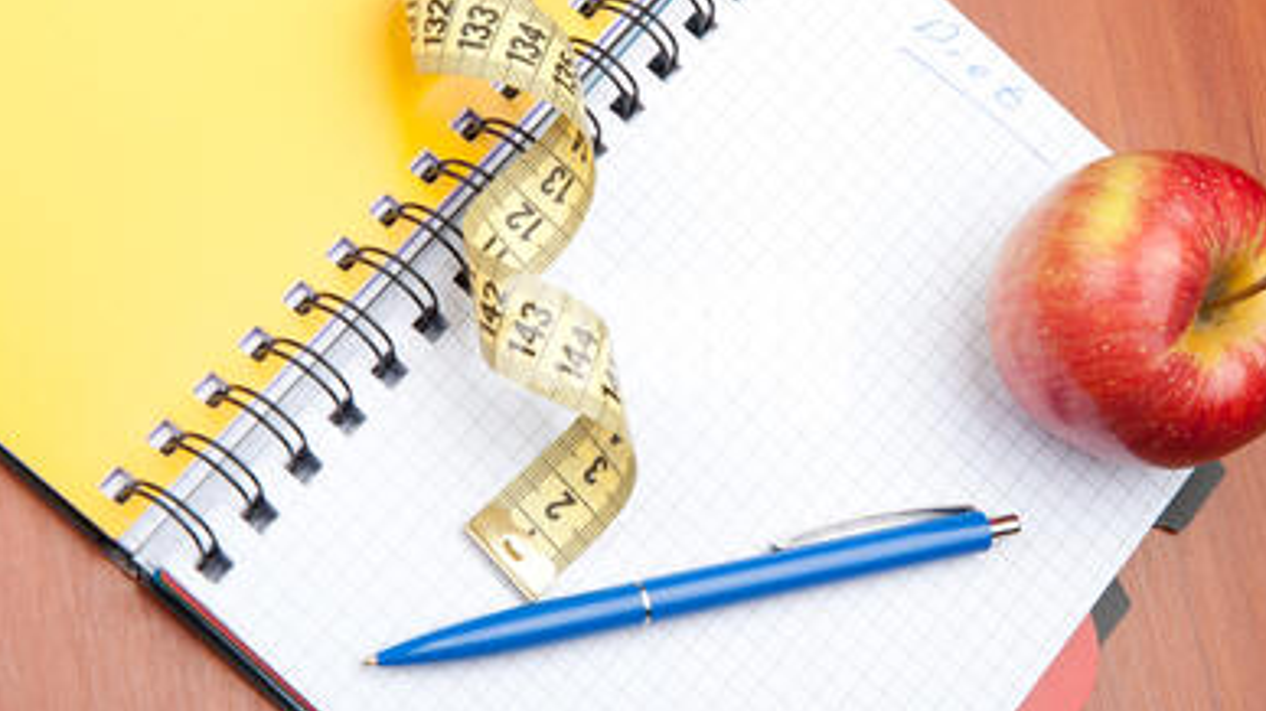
wondering how long the pen clip at pixel <869, 526> is
Use inches. Tell me briefly.
Approximately 2 in.

How far away does the red apple at pixel <1156, 311> sit from the point where this was shot? Use inches. Tell me briefly.
Somewhere near 20 in.

real length of the blue ballpoint pen at pixel <719, 582>? Use inches. Tell me briefly.
6 in end to end.

Give an estimate of the distance between the red apple at pixel <1156, 311> and the pen clip at pixel <869, 526>. Use inches. Tell me briefly.
That's roughly 3 in.

